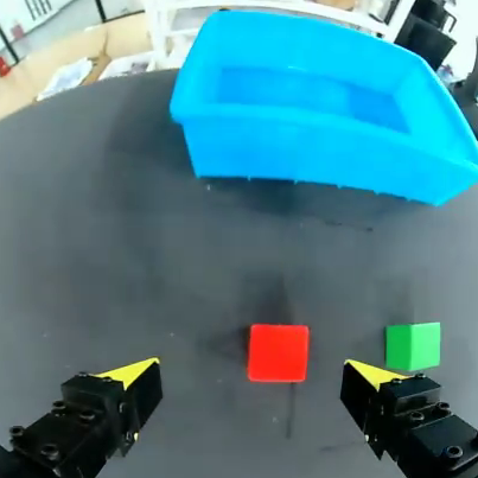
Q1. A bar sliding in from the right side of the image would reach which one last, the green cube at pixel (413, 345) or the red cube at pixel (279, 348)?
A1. The red cube.

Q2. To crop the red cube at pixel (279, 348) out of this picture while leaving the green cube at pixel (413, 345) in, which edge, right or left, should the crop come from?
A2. Left.

